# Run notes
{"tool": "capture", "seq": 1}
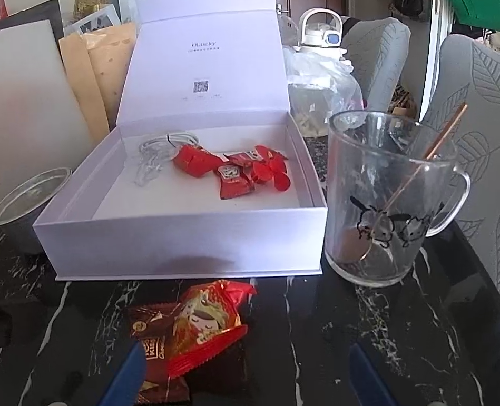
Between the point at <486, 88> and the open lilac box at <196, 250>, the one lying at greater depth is the point at <486, 88>.
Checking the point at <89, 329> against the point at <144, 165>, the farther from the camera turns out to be the point at <144, 165>.
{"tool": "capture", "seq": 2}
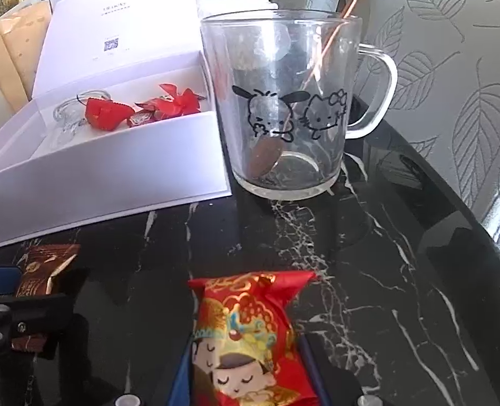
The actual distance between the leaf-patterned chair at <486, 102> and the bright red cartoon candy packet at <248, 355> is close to 38.3 cm.
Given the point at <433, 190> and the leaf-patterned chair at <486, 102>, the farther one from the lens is the leaf-patterned chair at <486, 102>.
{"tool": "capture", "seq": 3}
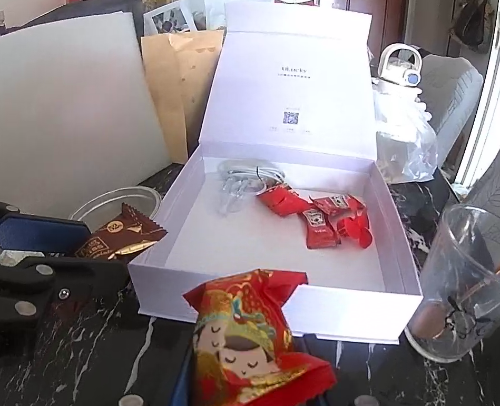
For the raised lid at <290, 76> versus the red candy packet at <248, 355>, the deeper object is the raised lid.
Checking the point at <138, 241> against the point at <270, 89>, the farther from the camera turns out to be the point at <270, 89>.
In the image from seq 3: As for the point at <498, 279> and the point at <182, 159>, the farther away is the point at <182, 159>.
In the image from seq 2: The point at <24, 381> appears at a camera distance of 11.3 cm.
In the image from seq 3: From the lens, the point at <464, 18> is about 161.1 cm away.
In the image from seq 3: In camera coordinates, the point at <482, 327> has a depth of 17.2 cm.
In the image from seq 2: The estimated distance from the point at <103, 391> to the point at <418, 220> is 19.5 cm.
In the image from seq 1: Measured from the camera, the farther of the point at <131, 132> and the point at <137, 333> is the point at <131, 132>.
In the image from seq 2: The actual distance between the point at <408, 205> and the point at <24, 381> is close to 24.4 cm.
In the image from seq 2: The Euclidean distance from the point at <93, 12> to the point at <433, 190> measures 47.8 cm.
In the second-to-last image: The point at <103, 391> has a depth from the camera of 11.1 cm.
